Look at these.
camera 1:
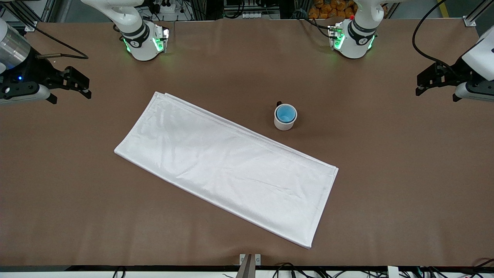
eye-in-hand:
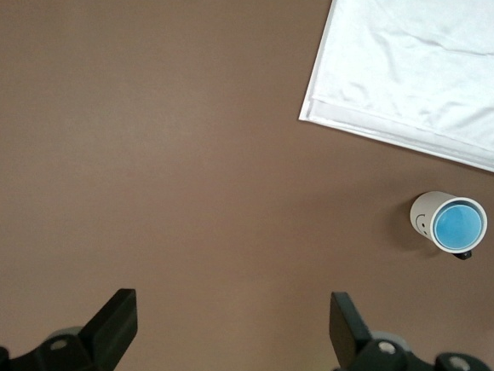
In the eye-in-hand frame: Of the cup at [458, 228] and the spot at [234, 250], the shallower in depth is the cup at [458, 228].
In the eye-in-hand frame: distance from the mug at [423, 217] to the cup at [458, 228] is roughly 0.055m
